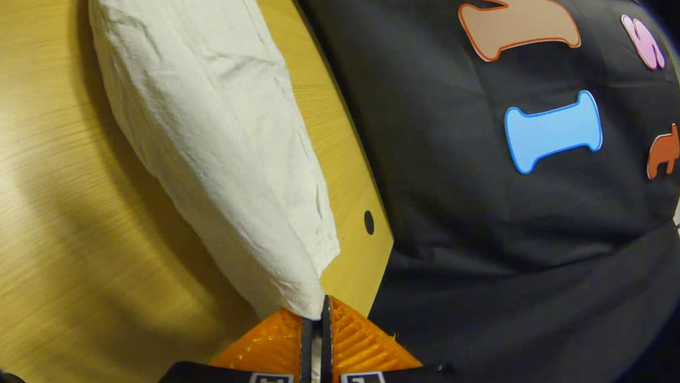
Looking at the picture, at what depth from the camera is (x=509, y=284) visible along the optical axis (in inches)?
25.83

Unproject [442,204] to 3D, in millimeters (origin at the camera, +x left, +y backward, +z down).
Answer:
(-249, -613, 36)

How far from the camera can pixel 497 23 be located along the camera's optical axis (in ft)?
1.191

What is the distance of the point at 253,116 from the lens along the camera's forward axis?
279mm

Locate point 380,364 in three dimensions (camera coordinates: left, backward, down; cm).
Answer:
(-1.6, -7.3, 6.7)

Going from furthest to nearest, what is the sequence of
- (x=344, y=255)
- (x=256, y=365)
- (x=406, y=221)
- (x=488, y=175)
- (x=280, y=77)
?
(x=406, y=221) → (x=488, y=175) → (x=344, y=255) → (x=280, y=77) → (x=256, y=365)

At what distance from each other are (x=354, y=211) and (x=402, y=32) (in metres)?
0.430

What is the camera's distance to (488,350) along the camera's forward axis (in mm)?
531

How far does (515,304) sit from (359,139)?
70.7 cm

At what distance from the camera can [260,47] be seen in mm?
306

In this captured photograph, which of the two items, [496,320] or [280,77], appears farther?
[496,320]

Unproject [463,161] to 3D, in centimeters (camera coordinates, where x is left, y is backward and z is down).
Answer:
(-27.0, -53.6, -7.3)

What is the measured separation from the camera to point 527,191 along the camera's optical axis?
0.521 metres

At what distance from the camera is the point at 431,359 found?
22.71 inches

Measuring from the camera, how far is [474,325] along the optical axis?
61.1 cm

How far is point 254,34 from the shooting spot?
297 millimetres

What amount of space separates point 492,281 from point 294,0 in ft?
3.416

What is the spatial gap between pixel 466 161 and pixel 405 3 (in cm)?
40.8

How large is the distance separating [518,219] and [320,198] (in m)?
0.528

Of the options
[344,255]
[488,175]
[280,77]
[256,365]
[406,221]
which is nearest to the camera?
[256,365]

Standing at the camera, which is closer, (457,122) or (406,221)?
(457,122)

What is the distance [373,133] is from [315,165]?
0.259m

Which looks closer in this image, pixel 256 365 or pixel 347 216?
pixel 256 365
